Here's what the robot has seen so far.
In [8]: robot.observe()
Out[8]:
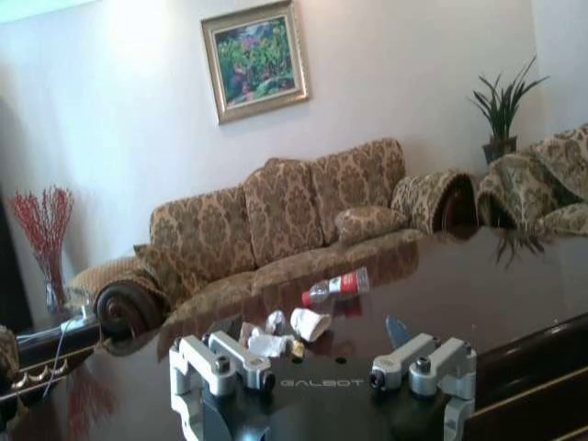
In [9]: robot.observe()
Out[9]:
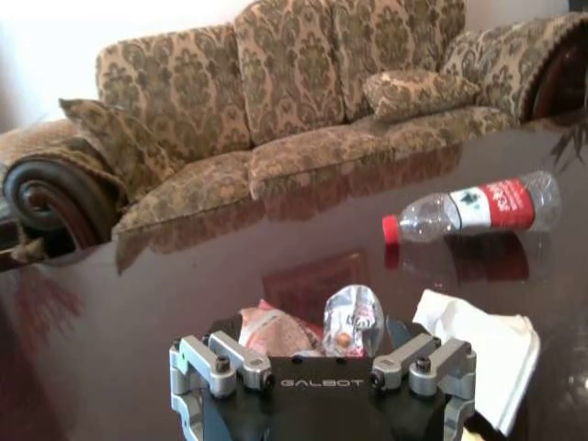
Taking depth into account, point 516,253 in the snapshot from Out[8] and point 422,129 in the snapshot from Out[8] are 2.02 m apart.
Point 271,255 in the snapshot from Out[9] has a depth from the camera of 0.53 m.
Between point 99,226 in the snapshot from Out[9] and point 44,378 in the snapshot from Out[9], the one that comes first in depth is point 44,378 in the snapshot from Out[9].
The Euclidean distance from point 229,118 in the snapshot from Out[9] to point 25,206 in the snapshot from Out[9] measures 0.92 m.
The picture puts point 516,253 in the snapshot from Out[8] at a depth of 0.94 m.
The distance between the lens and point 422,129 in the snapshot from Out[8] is 2.75 m.
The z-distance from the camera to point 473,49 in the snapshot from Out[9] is 1.47 m.
